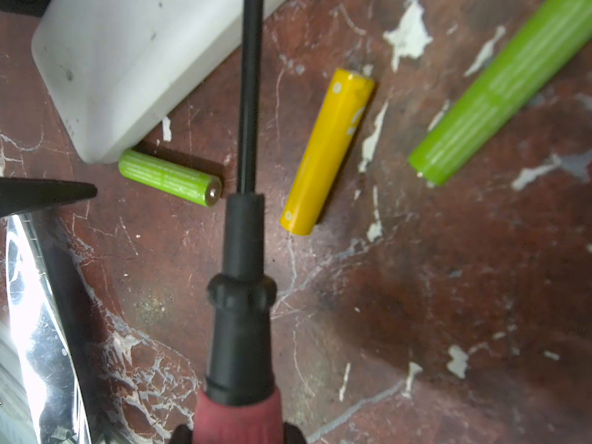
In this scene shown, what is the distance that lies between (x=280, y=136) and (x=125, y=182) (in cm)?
7.6

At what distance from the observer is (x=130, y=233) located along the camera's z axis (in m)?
0.152

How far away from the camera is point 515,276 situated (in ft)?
0.323

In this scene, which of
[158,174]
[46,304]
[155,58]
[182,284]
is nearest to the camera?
[155,58]

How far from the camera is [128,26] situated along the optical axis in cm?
10.3

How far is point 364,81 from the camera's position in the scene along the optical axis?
93mm

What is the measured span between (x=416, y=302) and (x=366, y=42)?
0.221 feet

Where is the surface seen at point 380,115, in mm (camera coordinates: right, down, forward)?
(21, -26, 101)

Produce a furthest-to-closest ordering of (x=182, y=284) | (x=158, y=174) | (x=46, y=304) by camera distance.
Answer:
(x=46, y=304) > (x=182, y=284) > (x=158, y=174)

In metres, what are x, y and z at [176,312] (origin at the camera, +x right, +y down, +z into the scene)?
(-0.054, 0.038, 0.152)

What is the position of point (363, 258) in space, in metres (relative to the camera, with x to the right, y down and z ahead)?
(0.019, 0.011, 0.113)

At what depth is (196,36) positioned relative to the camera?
0.097 m

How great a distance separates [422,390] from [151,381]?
130mm

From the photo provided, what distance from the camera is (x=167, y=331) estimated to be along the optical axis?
15.8 cm

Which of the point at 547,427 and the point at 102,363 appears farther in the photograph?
the point at 102,363

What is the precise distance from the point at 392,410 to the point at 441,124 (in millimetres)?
84

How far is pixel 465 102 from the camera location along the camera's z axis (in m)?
0.086

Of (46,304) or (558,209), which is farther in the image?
(46,304)

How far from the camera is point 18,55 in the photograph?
0.506 ft

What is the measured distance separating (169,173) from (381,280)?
77mm

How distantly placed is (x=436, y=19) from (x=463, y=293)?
64 mm

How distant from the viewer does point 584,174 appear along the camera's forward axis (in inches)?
3.51

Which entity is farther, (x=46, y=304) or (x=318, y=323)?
(x=46, y=304)
